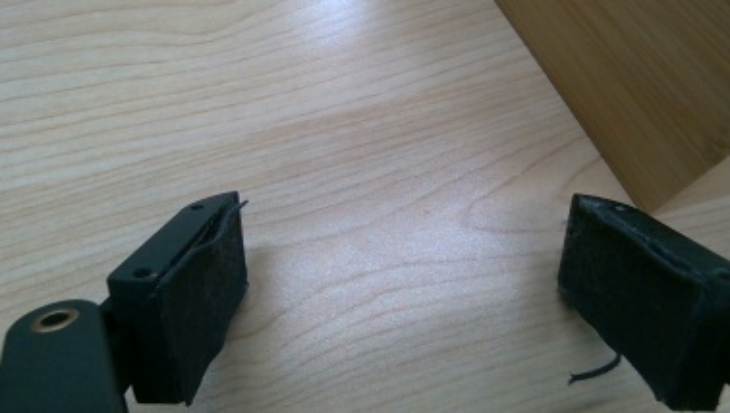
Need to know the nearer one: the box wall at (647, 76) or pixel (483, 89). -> Closer: the box wall at (647, 76)
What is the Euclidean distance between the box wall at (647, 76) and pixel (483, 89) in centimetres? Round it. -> The distance is about 4 centimetres.
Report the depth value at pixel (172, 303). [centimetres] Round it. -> Roughly 6 centimetres.
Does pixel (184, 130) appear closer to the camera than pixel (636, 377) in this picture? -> No.
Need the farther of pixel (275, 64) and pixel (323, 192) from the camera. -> The more distant is pixel (275, 64).
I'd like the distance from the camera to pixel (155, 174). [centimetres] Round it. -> About 12 centimetres.
